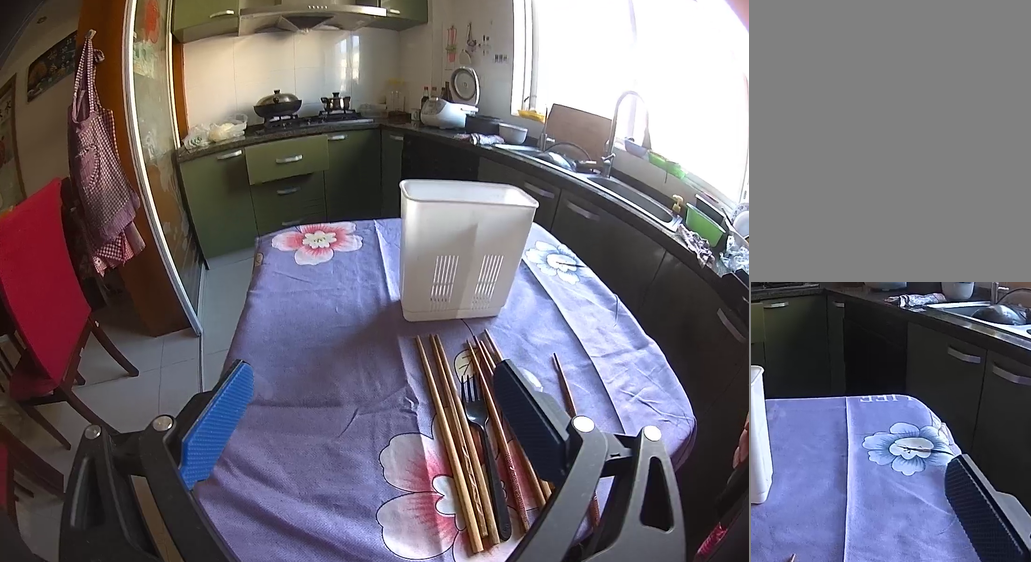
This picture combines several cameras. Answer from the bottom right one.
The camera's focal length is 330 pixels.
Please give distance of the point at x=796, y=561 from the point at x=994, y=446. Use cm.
They're about 70.2 cm apart.
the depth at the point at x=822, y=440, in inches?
Its depth is about 20.3 in.
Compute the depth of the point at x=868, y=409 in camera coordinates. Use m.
Looks like 0.611 m.
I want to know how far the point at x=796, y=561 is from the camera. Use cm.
It's 30.7 cm away.
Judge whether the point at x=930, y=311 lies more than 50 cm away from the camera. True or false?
True.
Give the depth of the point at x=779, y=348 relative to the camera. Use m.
The camera is 1.826 m from the point at x=779, y=348.
